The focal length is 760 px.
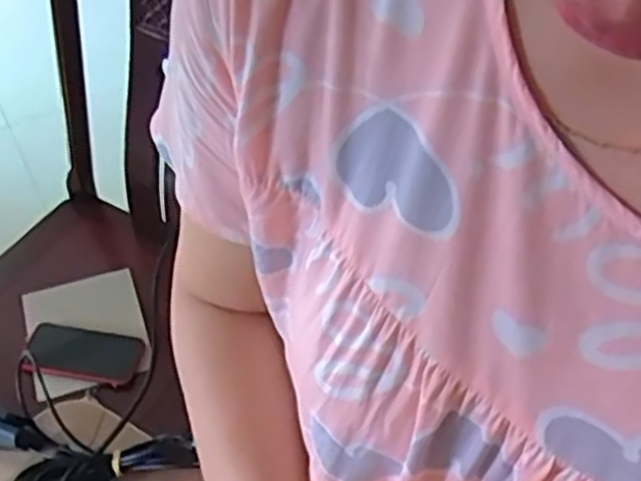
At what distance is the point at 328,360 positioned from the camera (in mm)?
323

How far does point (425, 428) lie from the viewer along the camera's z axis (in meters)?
0.302

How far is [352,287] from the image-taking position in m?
0.307

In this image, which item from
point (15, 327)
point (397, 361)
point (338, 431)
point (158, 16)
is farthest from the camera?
point (15, 327)

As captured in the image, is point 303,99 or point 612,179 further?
point 303,99

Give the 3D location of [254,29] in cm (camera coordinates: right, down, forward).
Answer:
(-2.4, -7.8, 28.0)

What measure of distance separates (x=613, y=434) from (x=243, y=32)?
0.645ft

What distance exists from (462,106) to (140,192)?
0.981 metres

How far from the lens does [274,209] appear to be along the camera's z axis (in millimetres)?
332

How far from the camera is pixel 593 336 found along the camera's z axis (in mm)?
261

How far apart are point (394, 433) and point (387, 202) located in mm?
101

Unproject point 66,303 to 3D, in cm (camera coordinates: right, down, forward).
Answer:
(-38.1, 9.4, 112.9)

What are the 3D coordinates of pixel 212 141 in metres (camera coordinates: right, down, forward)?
(-0.048, -0.044, 0.334)

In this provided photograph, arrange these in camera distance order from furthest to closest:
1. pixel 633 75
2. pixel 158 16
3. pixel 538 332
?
pixel 158 16, pixel 538 332, pixel 633 75

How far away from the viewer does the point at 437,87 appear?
0.254m

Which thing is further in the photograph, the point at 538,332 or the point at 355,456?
the point at 355,456

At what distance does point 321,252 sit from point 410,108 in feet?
0.265

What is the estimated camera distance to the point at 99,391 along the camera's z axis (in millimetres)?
1042

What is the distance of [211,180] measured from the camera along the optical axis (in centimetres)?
35.3

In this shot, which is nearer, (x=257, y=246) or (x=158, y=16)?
(x=257, y=246)

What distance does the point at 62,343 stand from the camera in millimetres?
1076

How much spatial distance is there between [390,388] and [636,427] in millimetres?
92

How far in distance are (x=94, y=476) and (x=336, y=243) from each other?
41.1 cm
